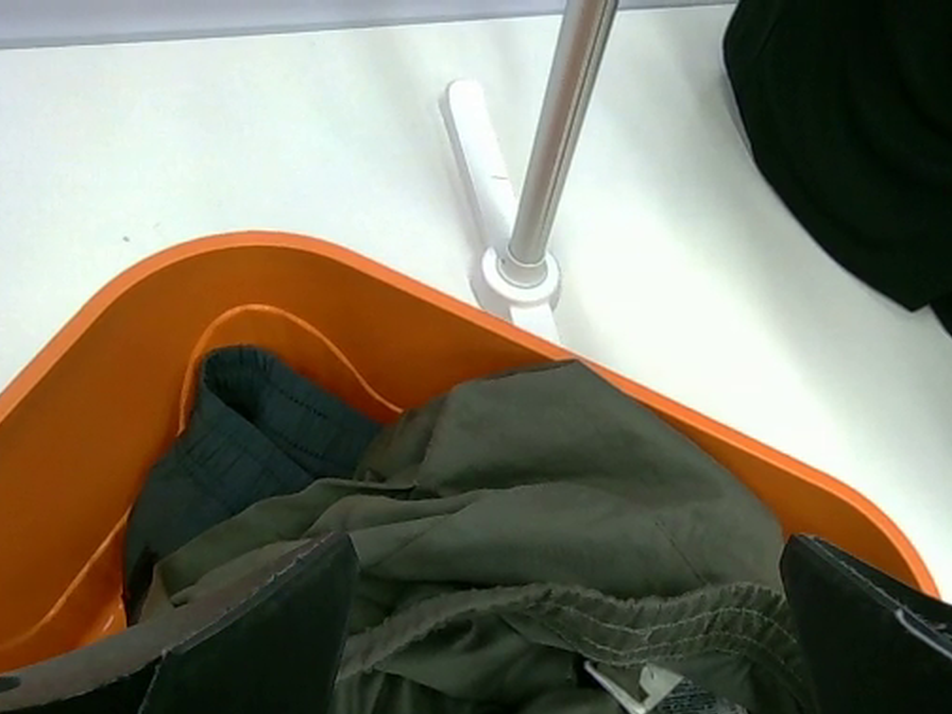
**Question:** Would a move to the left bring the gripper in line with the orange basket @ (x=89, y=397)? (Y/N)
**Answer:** Y

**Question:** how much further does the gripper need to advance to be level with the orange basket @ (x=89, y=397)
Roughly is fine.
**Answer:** about 13 centimeters

